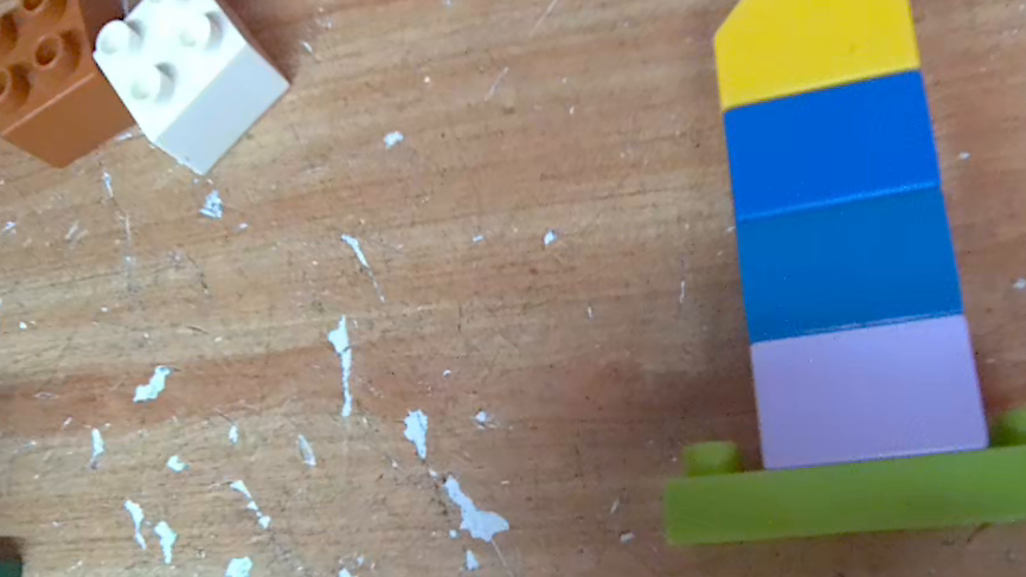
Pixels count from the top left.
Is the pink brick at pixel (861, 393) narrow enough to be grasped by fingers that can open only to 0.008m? no
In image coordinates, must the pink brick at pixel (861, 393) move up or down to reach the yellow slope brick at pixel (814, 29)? up
